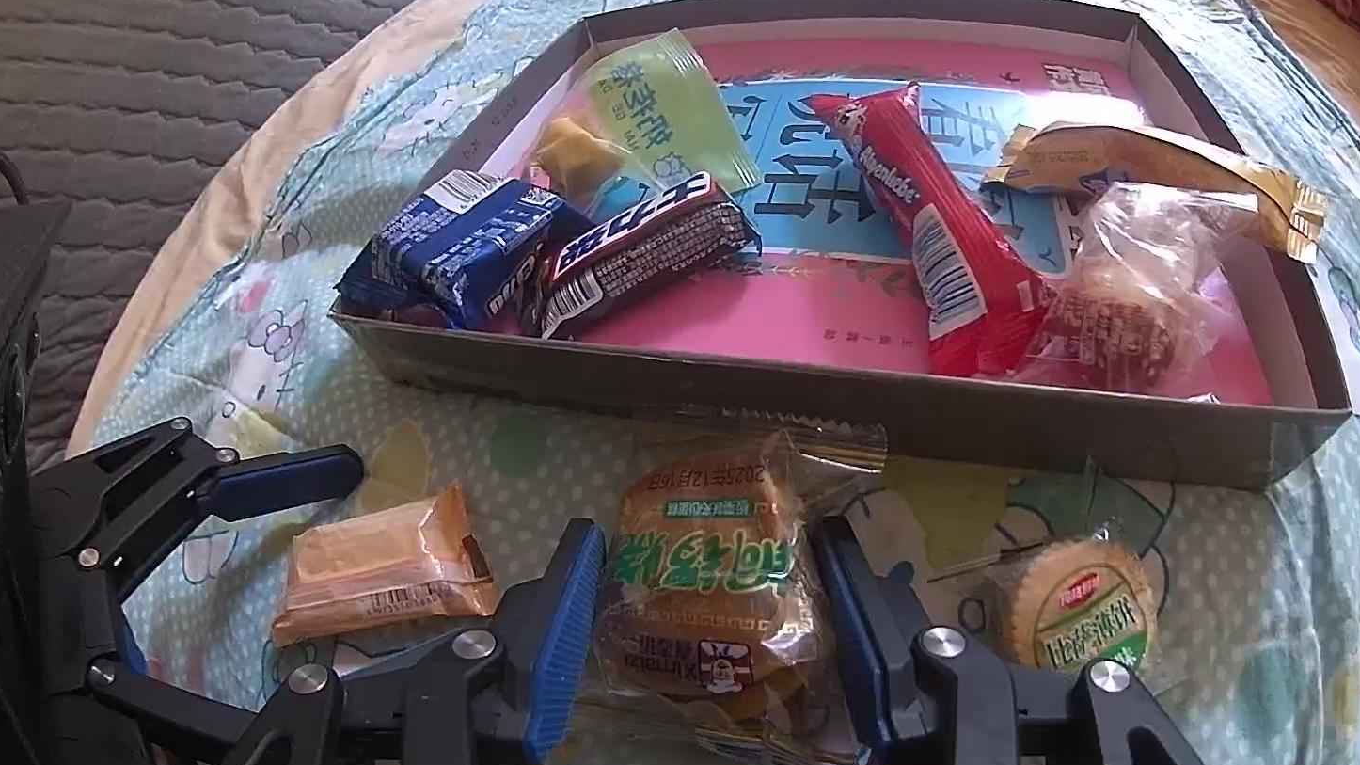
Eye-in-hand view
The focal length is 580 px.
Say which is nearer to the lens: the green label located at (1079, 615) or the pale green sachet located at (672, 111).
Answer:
green label
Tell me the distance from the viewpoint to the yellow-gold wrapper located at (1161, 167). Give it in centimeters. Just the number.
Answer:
11.7
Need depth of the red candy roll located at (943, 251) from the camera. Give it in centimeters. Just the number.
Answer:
13.2
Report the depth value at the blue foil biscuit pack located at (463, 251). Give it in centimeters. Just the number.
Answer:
15.9
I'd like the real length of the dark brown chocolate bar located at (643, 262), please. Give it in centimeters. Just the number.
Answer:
6.5
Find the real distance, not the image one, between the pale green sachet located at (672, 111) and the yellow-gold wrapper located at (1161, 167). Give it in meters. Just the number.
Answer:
0.165
